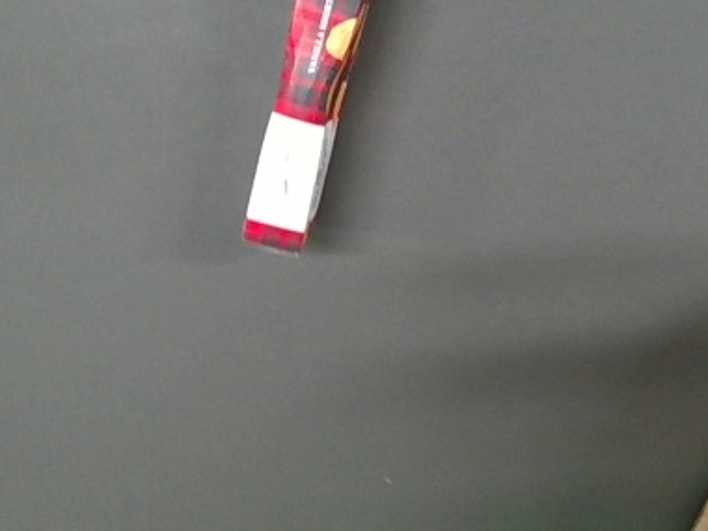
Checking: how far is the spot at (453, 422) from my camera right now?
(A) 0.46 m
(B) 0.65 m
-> B
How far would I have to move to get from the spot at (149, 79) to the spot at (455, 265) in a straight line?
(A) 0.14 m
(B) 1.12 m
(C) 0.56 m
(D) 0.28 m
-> D
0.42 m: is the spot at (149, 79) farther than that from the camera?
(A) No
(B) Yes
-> B
